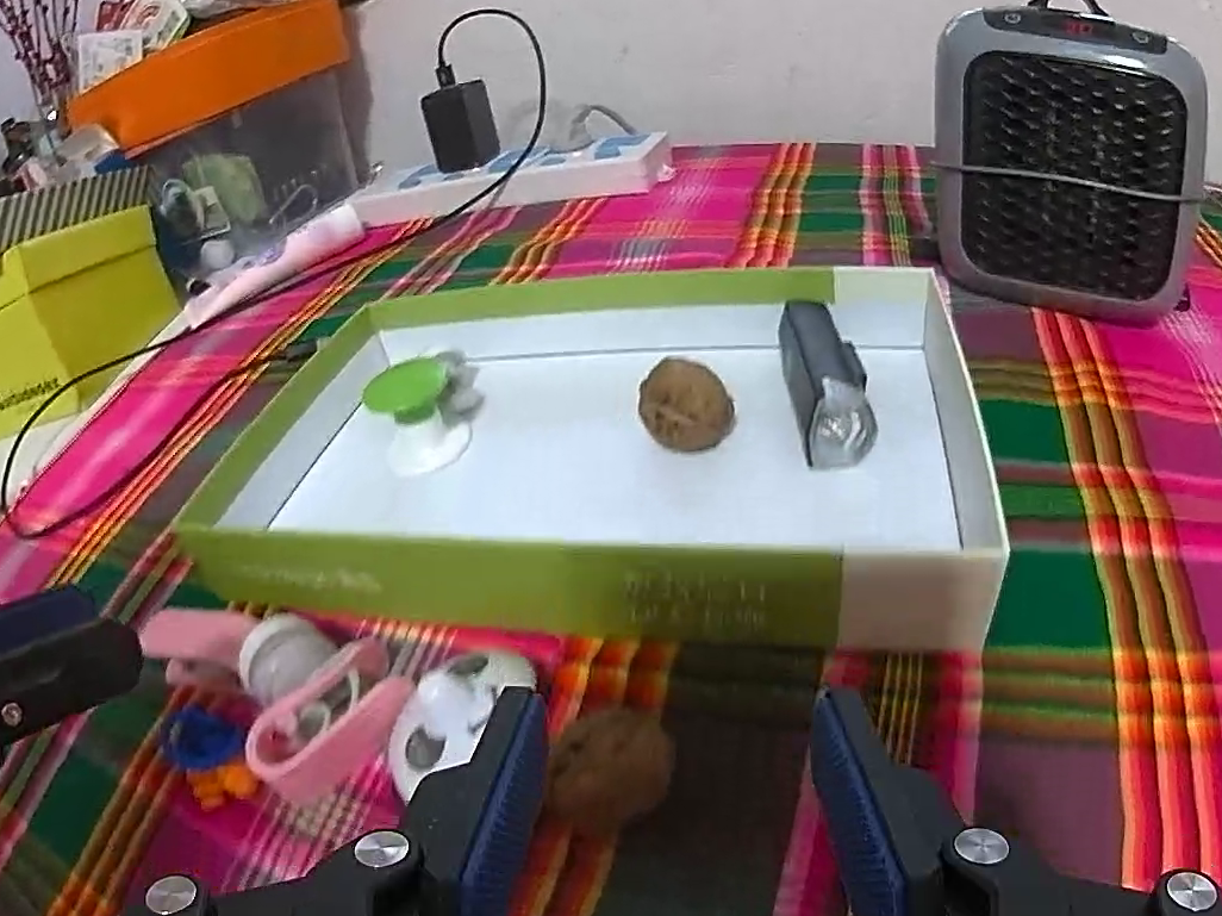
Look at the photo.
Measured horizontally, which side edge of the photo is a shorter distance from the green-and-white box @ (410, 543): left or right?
Left
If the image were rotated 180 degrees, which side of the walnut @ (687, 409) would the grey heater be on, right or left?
Left
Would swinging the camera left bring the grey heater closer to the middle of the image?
No
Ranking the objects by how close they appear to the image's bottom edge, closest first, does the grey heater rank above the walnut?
No
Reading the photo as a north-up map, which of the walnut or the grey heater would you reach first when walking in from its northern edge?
The grey heater
